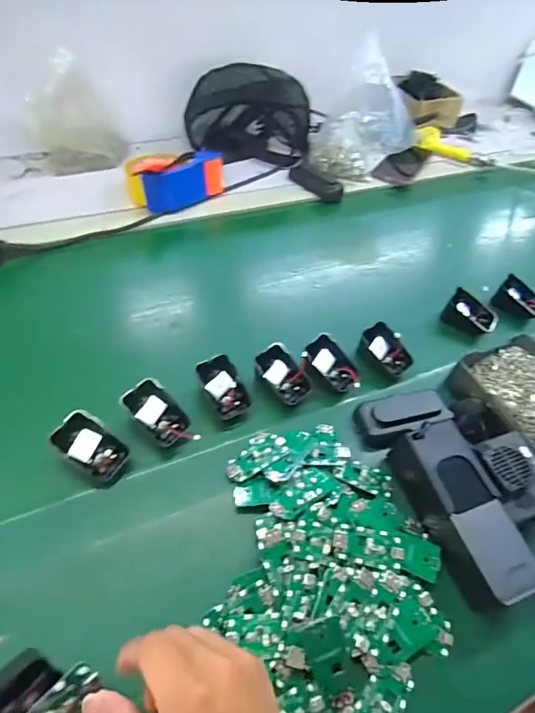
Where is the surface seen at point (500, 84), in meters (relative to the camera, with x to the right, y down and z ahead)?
(0.621, -0.725, 1.178)

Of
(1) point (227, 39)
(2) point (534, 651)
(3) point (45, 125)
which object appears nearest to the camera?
(2) point (534, 651)

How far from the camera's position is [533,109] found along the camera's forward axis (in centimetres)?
113.7

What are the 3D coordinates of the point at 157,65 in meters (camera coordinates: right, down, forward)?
(-0.240, -0.634, 0.961)

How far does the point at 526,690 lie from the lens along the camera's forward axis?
0.37m

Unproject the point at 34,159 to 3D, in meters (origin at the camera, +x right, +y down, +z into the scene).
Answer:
(-0.439, -0.373, 0.834)

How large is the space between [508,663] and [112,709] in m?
0.33

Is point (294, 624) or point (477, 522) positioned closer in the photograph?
point (294, 624)

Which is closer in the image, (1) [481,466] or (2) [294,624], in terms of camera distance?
(2) [294,624]

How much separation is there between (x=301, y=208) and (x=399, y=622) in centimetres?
66.1

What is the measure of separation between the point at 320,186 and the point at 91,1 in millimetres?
562

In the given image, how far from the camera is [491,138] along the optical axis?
108.3 cm

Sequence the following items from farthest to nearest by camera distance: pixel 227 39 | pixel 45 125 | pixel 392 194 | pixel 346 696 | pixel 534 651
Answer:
pixel 227 39 > pixel 392 194 > pixel 45 125 > pixel 534 651 > pixel 346 696

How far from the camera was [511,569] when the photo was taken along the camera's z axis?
0.36 metres

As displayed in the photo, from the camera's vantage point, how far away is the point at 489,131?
110.7cm

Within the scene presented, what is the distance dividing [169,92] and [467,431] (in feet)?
3.16

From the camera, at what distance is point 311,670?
338mm

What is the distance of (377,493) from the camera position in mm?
433

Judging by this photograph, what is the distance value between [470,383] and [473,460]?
116 millimetres

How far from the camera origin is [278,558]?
1.237ft

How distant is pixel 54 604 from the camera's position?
430 mm

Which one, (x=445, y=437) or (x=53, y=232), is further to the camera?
(x=53, y=232)

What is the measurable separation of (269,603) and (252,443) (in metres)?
0.15
